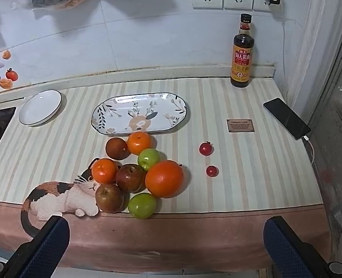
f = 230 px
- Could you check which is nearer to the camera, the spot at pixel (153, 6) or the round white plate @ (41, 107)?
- the spot at pixel (153, 6)
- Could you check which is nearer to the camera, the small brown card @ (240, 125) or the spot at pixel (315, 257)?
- the spot at pixel (315, 257)
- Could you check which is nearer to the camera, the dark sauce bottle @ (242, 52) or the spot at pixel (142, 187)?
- the spot at pixel (142, 187)
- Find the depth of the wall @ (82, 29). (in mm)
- 645 millimetres
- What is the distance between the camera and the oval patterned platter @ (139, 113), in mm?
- 685 millimetres
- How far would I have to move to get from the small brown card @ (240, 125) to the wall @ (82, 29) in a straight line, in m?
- 0.563 metres
